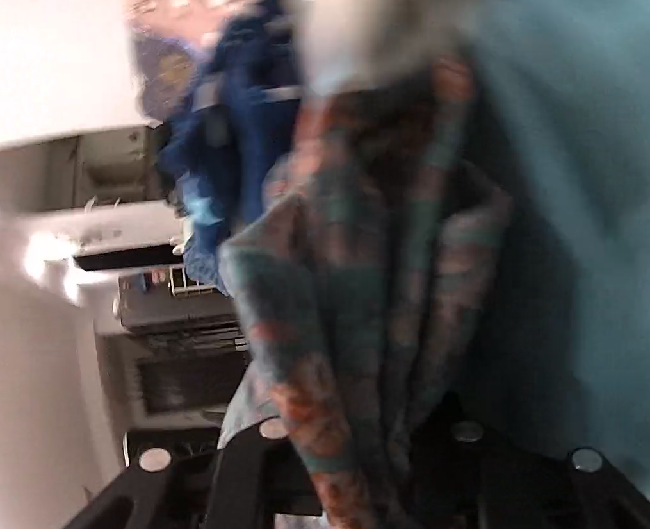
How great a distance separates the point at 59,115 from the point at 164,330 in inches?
144.64

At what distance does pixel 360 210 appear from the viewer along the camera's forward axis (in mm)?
80

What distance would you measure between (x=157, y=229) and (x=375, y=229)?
11.809ft

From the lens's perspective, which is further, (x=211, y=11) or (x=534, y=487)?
(x=211, y=11)

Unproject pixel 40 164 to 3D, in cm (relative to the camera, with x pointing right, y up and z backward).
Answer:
(-290.5, 95.8, -310.6)

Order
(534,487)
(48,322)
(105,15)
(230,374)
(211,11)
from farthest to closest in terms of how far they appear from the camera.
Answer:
1. (230,374)
2. (48,322)
3. (105,15)
4. (211,11)
5. (534,487)

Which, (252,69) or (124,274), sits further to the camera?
(124,274)

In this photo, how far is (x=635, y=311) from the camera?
5.7 centimetres

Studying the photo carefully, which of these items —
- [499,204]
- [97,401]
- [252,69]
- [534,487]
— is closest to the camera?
[534,487]

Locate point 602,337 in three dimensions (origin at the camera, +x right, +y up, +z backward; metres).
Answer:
(0.057, -0.016, -0.066)

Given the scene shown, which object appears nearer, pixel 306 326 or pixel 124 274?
pixel 306 326

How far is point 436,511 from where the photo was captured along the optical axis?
62 millimetres

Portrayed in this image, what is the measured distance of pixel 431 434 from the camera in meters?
0.08

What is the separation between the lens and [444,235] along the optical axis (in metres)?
0.08

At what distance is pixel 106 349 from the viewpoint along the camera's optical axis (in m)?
4.65

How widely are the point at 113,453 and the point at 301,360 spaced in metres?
5.44

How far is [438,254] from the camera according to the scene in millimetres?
82

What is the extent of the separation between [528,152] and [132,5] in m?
1.36

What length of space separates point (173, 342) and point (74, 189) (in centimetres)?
246.9

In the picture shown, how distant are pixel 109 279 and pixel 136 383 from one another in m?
1.46

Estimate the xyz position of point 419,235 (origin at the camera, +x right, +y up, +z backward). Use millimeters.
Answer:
(20, 6, -82)

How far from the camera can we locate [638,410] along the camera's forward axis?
0.06 metres

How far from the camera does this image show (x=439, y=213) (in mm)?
82
